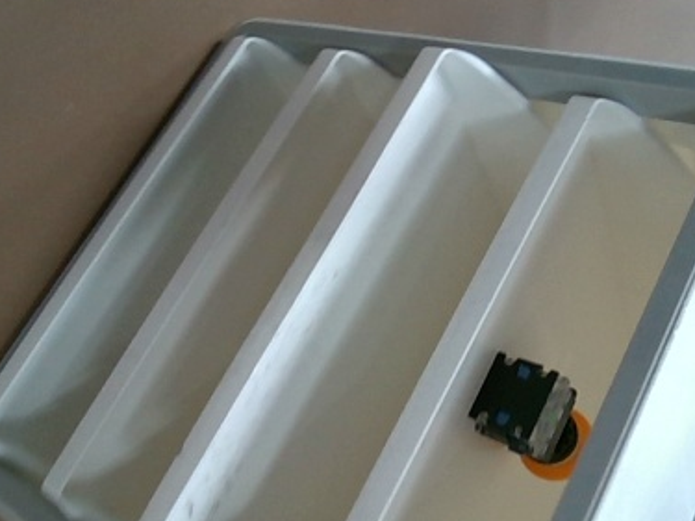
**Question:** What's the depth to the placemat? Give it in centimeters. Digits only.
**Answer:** Not found.

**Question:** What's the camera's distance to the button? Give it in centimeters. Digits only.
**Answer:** 28.4

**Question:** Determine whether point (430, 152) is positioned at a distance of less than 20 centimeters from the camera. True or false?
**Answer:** False.

